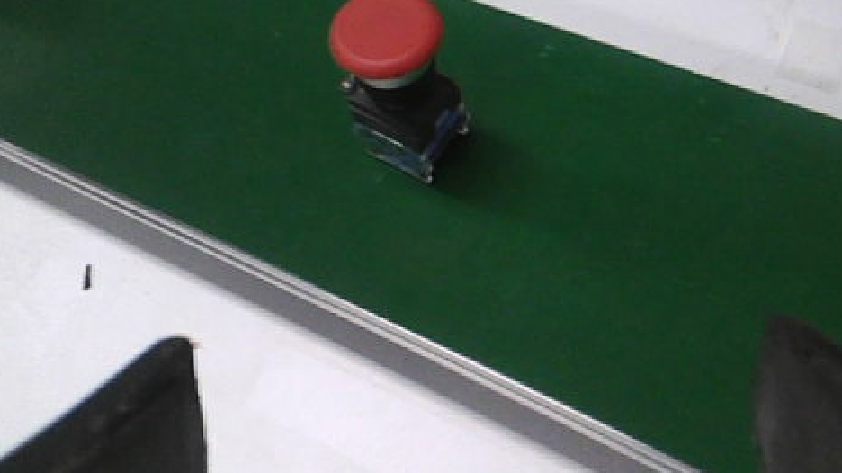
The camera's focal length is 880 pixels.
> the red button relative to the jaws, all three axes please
Roughly 31mm left, 9mm up and 179mm forward.
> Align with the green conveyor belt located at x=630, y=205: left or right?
It's right for the green conveyor belt.
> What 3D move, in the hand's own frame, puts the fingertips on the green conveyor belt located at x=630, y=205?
Move the gripper 55mm right, 64mm down and 207mm forward.
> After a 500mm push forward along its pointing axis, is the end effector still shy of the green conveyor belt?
no
